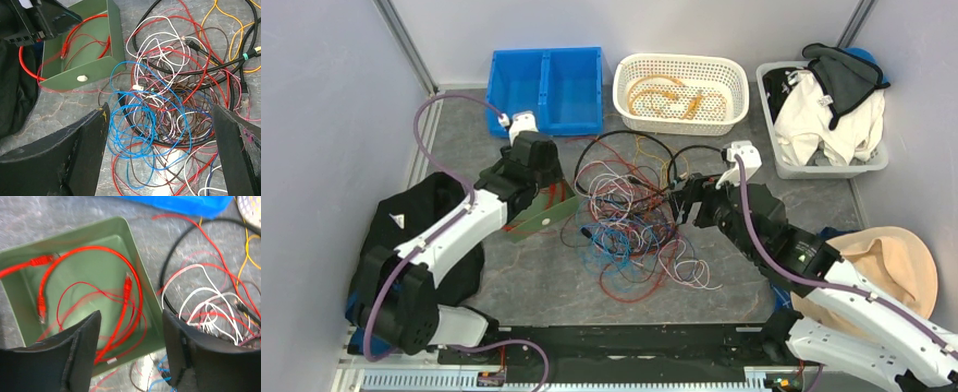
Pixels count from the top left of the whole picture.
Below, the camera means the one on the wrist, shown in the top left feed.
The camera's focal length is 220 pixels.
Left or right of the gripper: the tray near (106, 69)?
Left.
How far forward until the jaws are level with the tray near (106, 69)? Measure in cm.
23.9 cm.
